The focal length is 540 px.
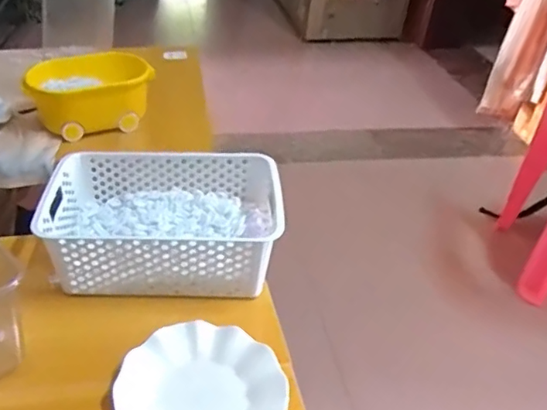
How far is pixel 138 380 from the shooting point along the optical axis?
1.872ft

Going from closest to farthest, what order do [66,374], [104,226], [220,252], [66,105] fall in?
[66,374], [220,252], [104,226], [66,105]

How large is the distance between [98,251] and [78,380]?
0.157 m

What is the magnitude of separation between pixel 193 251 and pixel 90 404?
0.215m

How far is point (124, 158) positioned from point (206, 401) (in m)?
0.389

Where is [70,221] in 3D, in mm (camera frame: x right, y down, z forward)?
(-296, 23, 755)

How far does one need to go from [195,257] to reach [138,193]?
0.651 ft

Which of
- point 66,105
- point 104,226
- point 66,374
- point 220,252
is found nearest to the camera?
point 66,374

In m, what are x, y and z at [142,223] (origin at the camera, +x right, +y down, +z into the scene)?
(-0.186, 0.027, 0.749)

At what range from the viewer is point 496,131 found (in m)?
2.286

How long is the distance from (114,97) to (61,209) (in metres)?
0.384

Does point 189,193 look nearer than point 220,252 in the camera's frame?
No

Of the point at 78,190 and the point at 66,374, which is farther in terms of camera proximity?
the point at 78,190

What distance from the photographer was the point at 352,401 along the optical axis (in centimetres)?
137.9

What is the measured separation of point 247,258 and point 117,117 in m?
0.553

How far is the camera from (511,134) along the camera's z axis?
224.7 cm

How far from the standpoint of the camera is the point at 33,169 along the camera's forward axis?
961mm

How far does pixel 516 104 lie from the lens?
2215mm

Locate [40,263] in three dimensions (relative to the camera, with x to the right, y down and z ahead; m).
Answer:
(-0.335, 0.083, 0.736)

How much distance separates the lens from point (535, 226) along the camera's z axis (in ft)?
5.742

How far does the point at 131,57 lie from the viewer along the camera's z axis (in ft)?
3.597

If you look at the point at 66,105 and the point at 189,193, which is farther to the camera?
the point at 66,105

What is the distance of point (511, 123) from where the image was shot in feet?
7.450
